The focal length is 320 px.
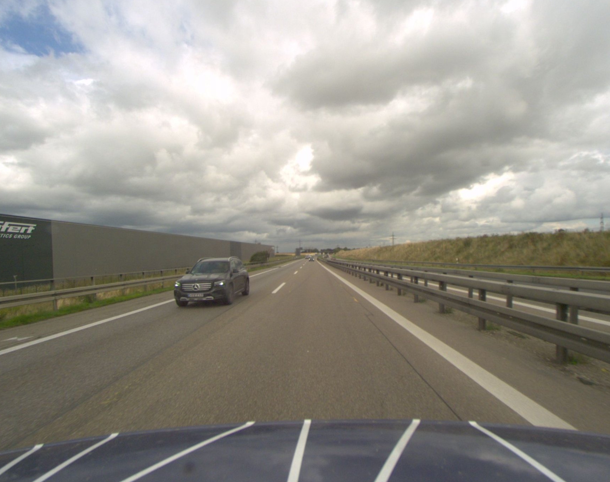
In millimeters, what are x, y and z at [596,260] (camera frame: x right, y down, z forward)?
(29263, 1993, 31873)

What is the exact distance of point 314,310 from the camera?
985cm

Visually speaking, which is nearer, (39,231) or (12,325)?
(12,325)

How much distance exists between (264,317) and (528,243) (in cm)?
4824

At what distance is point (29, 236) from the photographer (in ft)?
230

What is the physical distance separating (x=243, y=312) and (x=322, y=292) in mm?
5334

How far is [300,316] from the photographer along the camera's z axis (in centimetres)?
892

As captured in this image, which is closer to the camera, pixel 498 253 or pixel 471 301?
pixel 471 301

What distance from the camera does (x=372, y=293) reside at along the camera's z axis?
44.7 ft

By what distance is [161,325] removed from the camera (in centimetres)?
847

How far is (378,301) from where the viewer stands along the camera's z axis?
11430 mm

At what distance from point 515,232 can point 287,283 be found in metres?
45.9

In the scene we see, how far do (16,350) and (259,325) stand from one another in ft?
16.3

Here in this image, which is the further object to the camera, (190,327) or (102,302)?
(102,302)

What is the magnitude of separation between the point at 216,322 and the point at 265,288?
947 cm

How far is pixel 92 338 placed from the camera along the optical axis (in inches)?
285

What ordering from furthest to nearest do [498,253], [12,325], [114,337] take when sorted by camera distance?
[498,253], [12,325], [114,337]

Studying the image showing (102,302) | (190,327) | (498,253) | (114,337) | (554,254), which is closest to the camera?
(114,337)

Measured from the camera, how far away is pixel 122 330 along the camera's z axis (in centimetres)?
804

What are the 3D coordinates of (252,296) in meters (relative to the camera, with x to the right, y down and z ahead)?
(-2.34, 2.48, 14.31)

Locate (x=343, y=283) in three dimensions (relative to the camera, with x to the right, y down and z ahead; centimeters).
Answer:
(235, 259, 1953)

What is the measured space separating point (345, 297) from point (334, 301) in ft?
2.98

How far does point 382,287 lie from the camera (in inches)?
624
